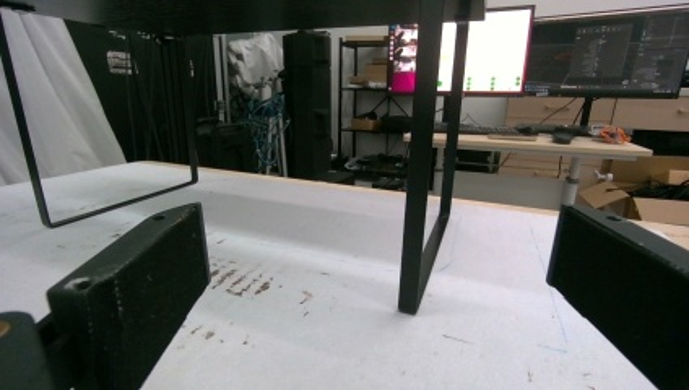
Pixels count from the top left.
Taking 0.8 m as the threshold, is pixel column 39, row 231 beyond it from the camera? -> No.
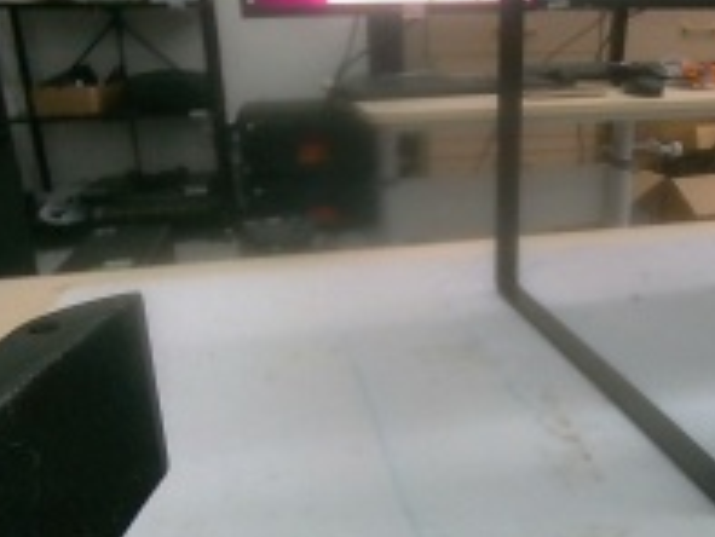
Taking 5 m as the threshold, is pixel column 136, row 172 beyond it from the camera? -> No.
